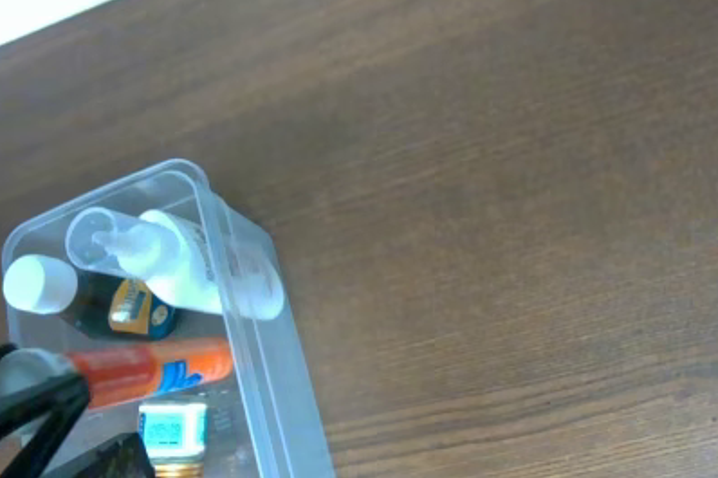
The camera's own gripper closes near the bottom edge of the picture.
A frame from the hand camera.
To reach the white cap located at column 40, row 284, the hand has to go left.
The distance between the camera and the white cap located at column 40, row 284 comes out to 12 inches.
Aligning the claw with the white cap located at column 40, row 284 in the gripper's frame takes 8 inches to the left and 3 inches down.
